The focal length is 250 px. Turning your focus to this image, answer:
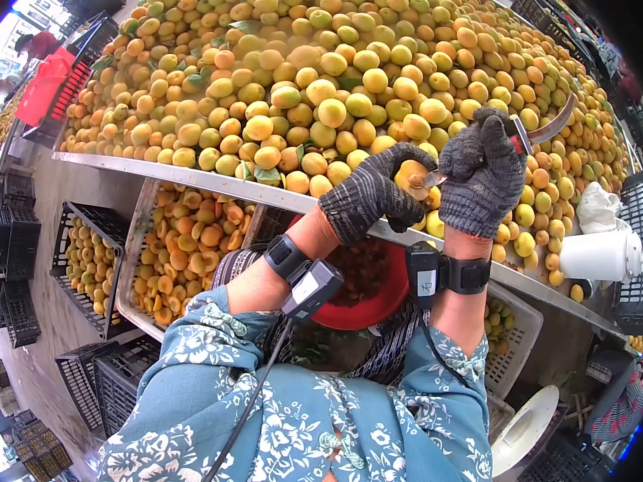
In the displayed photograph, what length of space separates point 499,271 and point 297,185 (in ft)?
1.140

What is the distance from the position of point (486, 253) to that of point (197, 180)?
393 mm

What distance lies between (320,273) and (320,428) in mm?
150

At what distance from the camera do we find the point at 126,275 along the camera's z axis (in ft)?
1.743

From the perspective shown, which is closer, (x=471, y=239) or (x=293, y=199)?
(x=471, y=239)

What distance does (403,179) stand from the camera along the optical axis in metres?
0.254

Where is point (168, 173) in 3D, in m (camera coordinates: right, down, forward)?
(-0.250, -0.117, 0.342)

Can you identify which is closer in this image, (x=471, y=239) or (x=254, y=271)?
(x=471, y=239)

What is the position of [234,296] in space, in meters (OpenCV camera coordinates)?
(-0.099, 0.063, 0.265)

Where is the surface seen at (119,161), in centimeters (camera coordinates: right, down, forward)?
(-38.7, -16.5, 34.5)

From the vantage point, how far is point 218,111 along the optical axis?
368mm

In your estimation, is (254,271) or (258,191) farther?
(258,191)

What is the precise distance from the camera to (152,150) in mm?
364

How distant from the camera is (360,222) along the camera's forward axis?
0.817 feet

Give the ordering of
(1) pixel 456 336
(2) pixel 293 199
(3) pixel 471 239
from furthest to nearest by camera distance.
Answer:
(2) pixel 293 199 > (1) pixel 456 336 > (3) pixel 471 239

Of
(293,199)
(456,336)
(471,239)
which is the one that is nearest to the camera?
(471,239)

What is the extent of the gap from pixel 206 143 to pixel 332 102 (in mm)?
219

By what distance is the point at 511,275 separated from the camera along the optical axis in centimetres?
32.2

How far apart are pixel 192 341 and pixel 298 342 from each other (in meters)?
0.592

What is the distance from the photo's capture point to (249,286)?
266 millimetres

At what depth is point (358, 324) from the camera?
535 millimetres

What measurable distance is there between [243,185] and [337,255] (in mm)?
406

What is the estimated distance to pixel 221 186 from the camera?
1.106 feet
